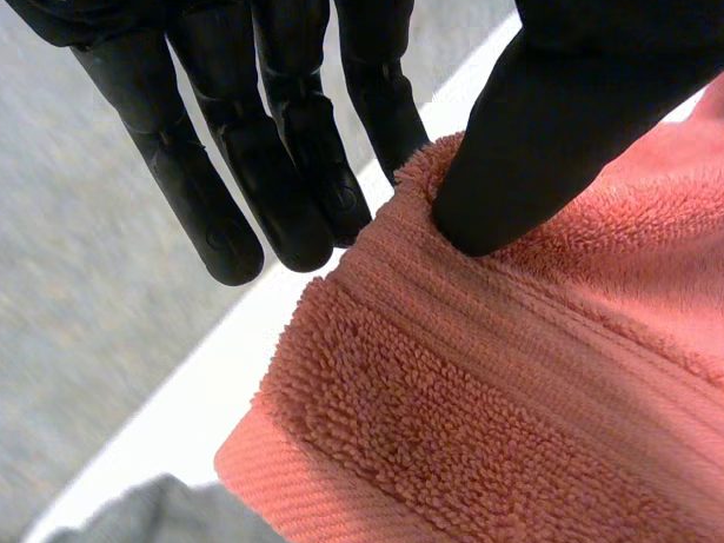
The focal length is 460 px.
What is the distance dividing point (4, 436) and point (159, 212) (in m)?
0.340

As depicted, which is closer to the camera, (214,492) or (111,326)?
(214,492)

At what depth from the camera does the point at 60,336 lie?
58.5 centimetres

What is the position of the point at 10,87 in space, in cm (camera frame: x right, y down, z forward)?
(-40.3, -21.0, 52.3)

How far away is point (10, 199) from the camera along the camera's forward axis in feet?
1.762

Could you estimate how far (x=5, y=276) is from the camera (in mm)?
546

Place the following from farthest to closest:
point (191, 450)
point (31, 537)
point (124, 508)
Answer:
point (31, 537) > point (191, 450) > point (124, 508)

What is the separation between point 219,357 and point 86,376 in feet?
0.592

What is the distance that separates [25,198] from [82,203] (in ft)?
0.196

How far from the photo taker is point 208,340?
26.49 inches

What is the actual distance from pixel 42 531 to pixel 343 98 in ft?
2.407

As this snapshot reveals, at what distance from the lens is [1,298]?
547 mm

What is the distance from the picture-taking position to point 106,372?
61.9cm

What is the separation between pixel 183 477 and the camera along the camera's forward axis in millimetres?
458

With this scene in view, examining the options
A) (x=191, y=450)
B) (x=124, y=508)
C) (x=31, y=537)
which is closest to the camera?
(x=124, y=508)

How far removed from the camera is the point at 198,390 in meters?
0.578

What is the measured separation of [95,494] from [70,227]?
0.330m

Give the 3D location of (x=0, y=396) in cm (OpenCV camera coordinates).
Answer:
(-44.7, 15.4, 56.0)

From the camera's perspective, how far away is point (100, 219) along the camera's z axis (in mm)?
590

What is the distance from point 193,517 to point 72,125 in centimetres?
47.9

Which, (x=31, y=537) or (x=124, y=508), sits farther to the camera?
(x=31, y=537)

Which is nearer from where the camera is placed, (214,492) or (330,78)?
(214,492)

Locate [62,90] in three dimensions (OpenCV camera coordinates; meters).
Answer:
(-0.359, -0.218, 0.549)
